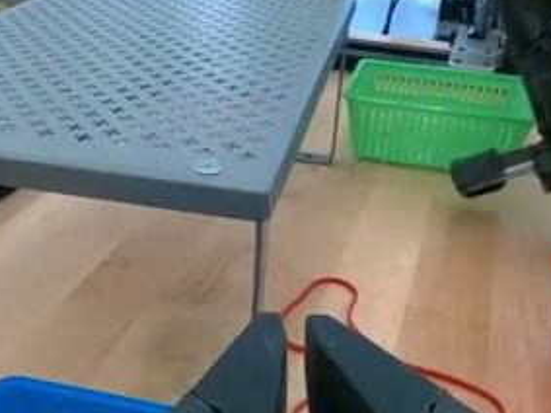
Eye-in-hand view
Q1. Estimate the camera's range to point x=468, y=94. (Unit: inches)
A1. Approximately 23.3 inches.

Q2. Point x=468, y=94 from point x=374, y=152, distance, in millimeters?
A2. It's about 122 millimeters.

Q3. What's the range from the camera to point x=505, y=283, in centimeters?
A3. Around 40.1 centimeters.

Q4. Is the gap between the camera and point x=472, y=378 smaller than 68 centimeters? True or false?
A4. true

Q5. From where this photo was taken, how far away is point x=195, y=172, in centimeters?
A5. It's roughly 21.2 centimeters from the lens.

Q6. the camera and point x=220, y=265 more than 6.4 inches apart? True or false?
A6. true

